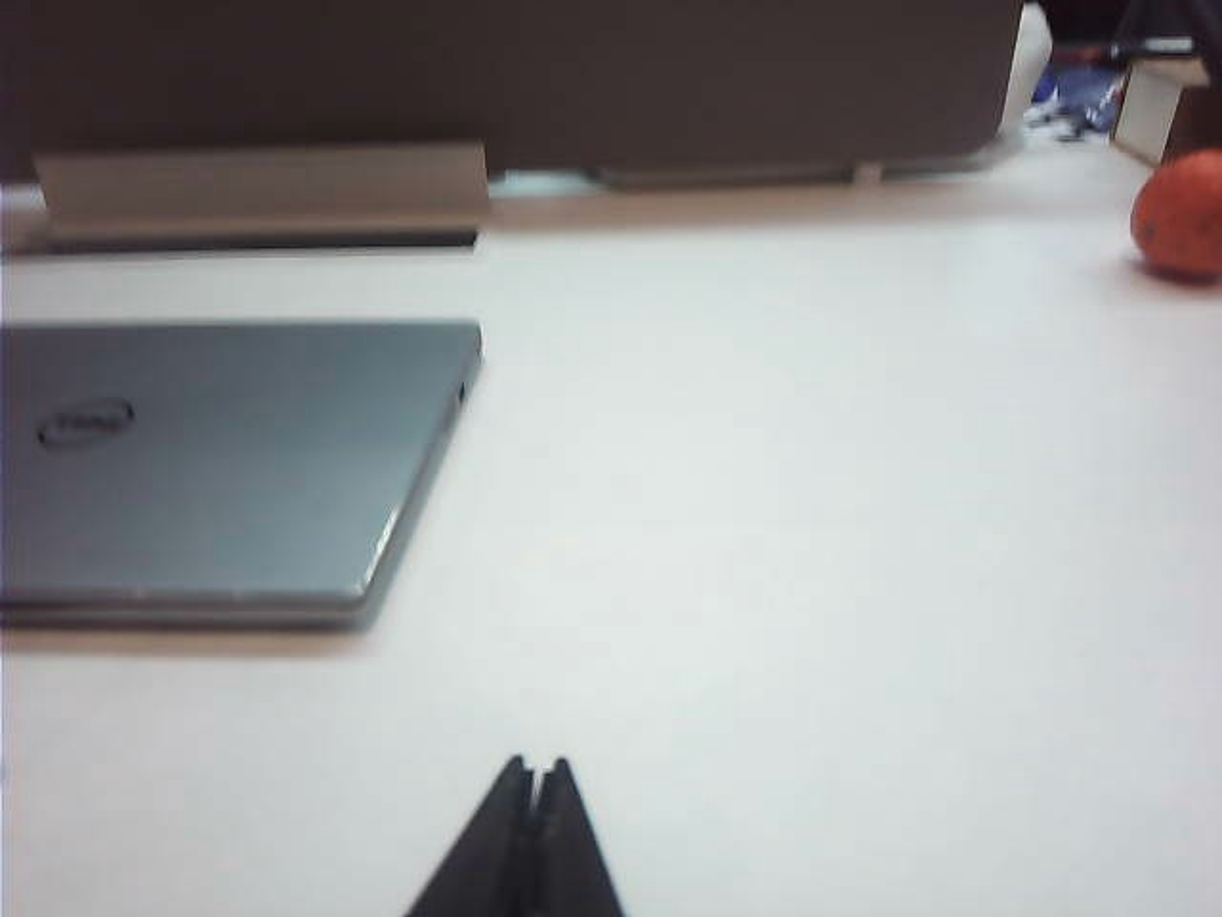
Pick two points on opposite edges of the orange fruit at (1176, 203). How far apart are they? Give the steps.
Real span ≈ 6.8 cm
Edge pixels: (1176, 159), (1176, 272)
Apparent span = 272 − 159 = 113 px
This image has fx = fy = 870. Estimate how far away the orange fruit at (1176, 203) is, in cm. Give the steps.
Depth = focal length × real span / apparent span = 870 × 6.8 / 113 = 52.4 cm
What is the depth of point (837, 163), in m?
0.72
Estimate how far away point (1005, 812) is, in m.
0.24
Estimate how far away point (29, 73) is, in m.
0.69
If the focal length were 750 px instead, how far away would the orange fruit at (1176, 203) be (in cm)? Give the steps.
Depth = focal length × real span / apparent span = 750 × 6.8 / 113 = 45.1 cm
